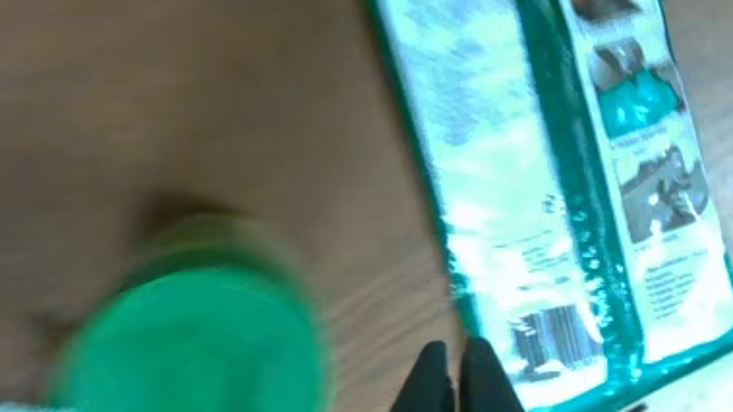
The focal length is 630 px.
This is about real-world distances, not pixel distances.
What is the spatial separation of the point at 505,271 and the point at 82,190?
168 mm

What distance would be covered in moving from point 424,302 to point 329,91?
3.95 inches

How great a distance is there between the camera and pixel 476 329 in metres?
0.27

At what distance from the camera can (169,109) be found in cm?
25.2

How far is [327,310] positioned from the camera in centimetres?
27.4

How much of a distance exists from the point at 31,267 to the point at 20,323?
0.069 ft

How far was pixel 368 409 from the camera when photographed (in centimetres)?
28.3

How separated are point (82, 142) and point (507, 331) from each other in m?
0.18

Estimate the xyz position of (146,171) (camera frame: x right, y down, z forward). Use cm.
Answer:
(-8.3, -1.4, 25.4)

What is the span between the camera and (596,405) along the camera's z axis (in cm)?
28.3

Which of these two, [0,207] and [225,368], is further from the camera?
[0,207]

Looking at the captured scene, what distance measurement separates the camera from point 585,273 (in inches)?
10.59

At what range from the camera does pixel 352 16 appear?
0.26 metres

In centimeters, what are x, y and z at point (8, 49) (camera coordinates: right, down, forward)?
(-12.7, -5.7, 24.1)

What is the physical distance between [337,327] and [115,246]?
93 mm

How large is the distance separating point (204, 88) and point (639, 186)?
18.9 centimetres

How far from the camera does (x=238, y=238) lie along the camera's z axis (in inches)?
9.07

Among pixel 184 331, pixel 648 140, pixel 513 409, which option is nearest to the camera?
pixel 513 409

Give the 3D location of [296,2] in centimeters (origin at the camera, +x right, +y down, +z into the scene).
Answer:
(-2.8, -8.2, 25.4)

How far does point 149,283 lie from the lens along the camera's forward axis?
6.94 inches

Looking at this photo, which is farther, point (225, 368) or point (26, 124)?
point (26, 124)

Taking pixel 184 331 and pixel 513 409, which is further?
pixel 184 331

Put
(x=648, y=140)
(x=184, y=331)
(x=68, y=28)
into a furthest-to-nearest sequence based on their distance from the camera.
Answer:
1. (x=648, y=140)
2. (x=68, y=28)
3. (x=184, y=331)
